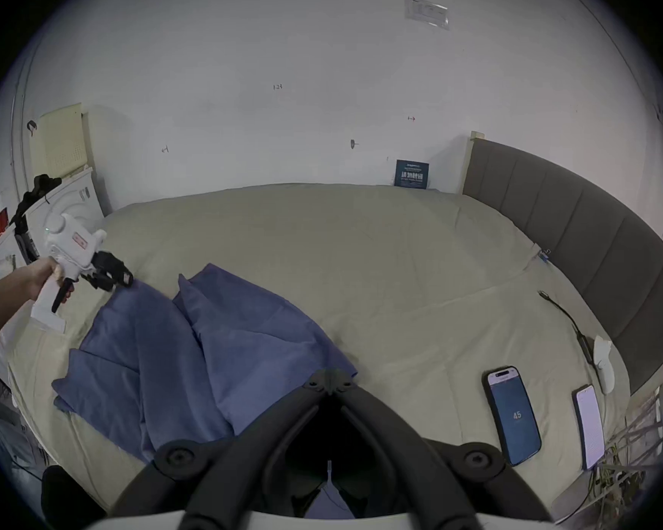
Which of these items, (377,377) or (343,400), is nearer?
(343,400)

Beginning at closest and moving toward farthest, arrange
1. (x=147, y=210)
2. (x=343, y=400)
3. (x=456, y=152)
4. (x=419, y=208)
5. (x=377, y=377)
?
(x=343, y=400), (x=377, y=377), (x=419, y=208), (x=147, y=210), (x=456, y=152)

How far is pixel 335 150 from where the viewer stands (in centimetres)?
91.7

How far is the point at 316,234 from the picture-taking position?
0.53 metres

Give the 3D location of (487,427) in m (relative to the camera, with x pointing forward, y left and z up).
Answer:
(0.173, -0.200, -0.205)

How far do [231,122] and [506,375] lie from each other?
1242mm

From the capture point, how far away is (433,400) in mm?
216

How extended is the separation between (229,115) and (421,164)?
954 millimetres

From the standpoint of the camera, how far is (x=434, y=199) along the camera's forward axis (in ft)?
2.60

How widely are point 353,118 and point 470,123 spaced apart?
2.007ft

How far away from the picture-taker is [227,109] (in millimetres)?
759

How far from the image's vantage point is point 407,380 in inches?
9.46

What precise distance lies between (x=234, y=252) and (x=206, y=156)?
0.78 metres

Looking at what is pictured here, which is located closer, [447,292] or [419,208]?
[447,292]

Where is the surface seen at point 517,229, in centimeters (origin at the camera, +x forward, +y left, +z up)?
(54.2, -62.0, 12.7)

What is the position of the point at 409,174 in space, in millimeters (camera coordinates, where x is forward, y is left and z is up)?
(983, -386, 458)

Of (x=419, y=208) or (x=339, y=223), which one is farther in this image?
(x=419, y=208)

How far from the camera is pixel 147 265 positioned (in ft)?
1.38

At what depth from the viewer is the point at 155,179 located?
90.2 cm

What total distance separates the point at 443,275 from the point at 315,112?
0.86 m

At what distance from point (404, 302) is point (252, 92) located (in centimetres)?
103.5

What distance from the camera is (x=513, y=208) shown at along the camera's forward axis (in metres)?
0.58

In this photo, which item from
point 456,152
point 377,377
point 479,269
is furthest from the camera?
point 456,152
